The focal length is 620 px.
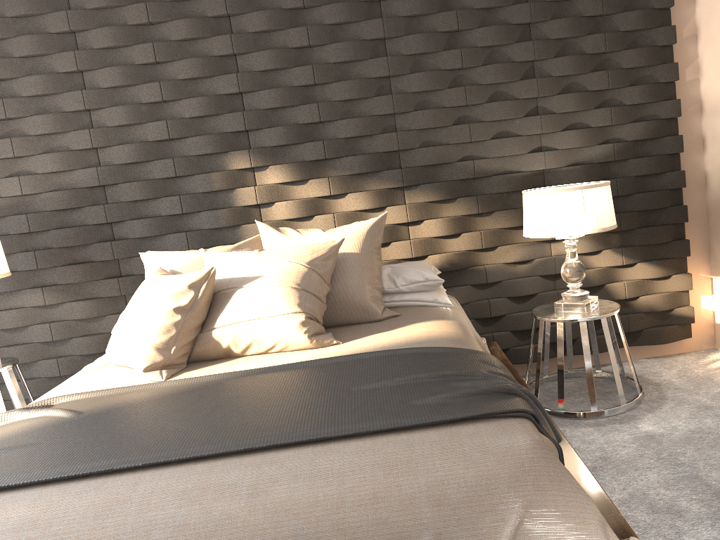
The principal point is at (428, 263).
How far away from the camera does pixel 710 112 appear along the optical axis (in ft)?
11.4

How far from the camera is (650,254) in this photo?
360 cm

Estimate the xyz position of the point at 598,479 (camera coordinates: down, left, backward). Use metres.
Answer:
(0.83, -0.66, -2.39)

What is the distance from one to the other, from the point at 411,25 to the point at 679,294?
2.16 meters

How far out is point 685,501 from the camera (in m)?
2.17

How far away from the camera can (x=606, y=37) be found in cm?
339

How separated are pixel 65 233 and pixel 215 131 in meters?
0.96

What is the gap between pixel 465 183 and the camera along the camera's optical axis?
11.4 feet

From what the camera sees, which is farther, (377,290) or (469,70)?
(469,70)

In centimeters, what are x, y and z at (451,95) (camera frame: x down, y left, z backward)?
(-92, -13, -337)

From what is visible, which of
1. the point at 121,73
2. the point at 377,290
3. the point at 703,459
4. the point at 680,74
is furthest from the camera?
the point at 680,74

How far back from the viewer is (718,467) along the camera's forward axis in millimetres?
2374

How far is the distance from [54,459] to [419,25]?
2659 millimetres

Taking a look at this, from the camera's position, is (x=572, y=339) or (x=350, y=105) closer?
(x=350, y=105)

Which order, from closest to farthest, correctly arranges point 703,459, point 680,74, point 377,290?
point 703,459 → point 377,290 → point 680,74

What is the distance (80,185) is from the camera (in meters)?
3.29

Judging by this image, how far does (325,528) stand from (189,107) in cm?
259

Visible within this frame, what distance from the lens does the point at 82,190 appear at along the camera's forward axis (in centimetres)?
329

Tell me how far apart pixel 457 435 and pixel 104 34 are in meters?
2.88

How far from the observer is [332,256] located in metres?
2.64

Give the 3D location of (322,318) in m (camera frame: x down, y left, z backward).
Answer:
(0.22, 0.43, -2.54)

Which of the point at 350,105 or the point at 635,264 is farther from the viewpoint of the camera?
the point at 635,264

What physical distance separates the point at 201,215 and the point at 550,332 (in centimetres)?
206
